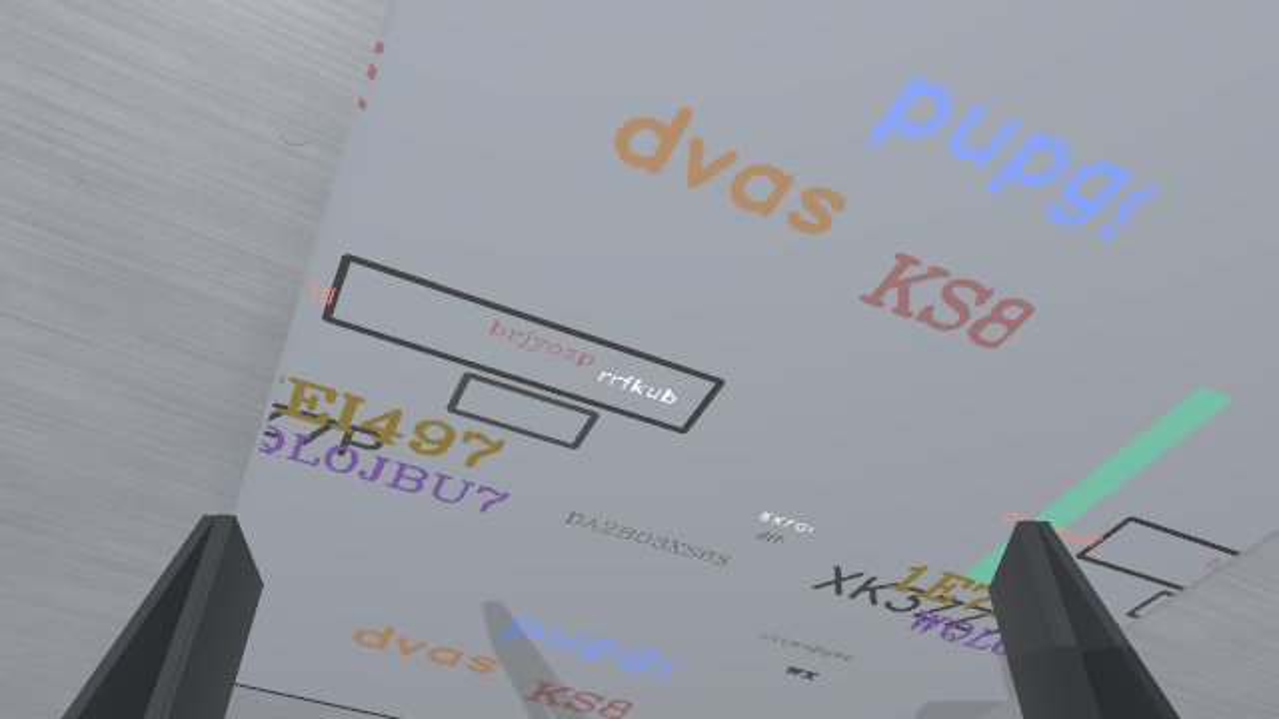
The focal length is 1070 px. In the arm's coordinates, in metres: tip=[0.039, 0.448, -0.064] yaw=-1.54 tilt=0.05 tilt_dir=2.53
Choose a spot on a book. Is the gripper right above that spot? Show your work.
Book: pixel (764, 350)
Where the gripper would land: (635, 363)
Error right in the picture ~ 0.019 m
Error up in the picture ~ 0.003 m
Picture right, in the arm's axes = (cos(yaw), sin(yaw)) = (cos(-1.54), sin(-1.54)) = (0.031, -1.000)
Picture up, in the arm's axes = (-sin(yaw), cos(yaw)) = (1.000, 0.031)
Move = error right * picture right + error up * picture up = 0.019 * (0.031, -1.000) + 0.003 * (1.000, 0.031) = (0.004, -0.019) m
Goal = tip + move = (0.039, 0.448) + (0.004, -0.019) = (0.043, 0.429) m
Distance to move = sqrt(0.004**2 + (-0.019)**2) = 0.019 m
Lined up (within 0.02 m)? 0.019 < 0.02, so yes
